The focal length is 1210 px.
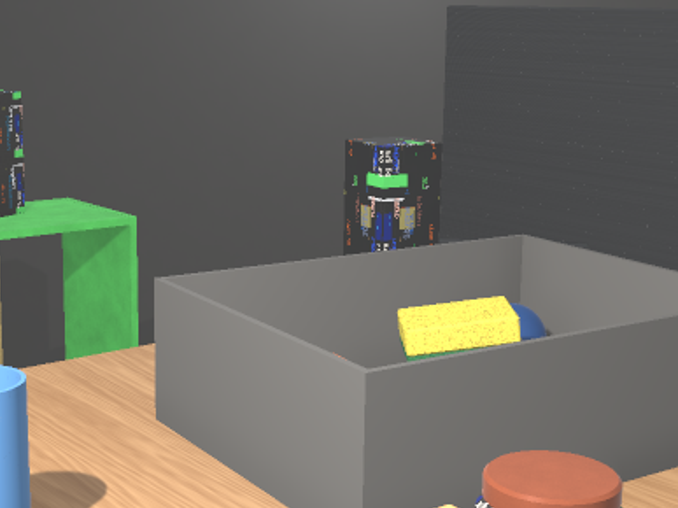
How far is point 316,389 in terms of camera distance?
79.1 cm

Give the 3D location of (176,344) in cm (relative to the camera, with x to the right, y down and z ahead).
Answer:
(-12.9, 7.1, 96.2)

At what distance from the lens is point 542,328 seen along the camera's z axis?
112.1 cm

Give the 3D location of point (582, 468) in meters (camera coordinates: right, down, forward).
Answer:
(0.132, 0.116, 0.659)

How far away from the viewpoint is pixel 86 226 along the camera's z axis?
189.3 centimetres

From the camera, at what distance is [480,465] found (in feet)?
2.654

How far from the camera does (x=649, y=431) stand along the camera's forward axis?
2.948 feet

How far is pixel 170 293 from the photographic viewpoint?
961mm

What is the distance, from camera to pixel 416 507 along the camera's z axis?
0.783 metres

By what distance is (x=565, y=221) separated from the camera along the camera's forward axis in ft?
7.645

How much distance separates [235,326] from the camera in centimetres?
87.5

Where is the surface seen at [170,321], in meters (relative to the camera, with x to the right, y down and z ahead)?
(-0.134, 0.054, 0.966)
